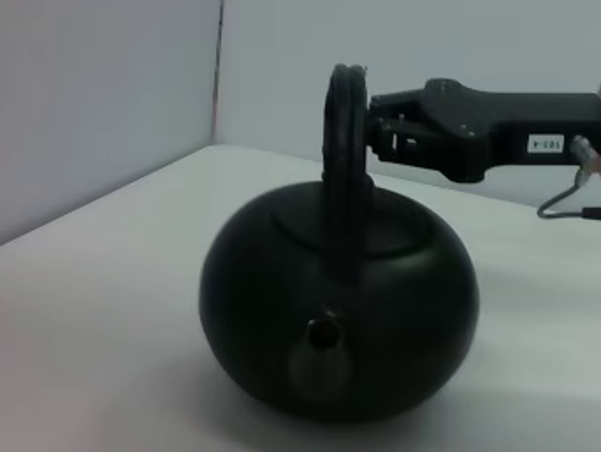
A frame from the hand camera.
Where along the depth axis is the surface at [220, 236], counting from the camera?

50.7 cm.

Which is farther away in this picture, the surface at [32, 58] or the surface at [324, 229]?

The surface at [32, 58].

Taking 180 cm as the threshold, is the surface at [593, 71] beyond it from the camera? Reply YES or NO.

NO.

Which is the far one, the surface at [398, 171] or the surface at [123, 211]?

The surface at [398, 171].

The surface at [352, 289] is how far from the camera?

45.7 cm.

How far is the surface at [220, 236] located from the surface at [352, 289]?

8.1 cm.

